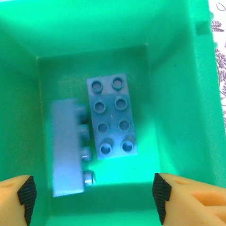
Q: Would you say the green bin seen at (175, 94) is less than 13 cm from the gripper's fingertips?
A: Yes
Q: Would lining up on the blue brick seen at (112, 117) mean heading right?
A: Yes
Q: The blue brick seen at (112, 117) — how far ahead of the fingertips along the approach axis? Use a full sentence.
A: The approach-axis offset between the TCP and the blue brick seen at (112, 117) is 53 mm.
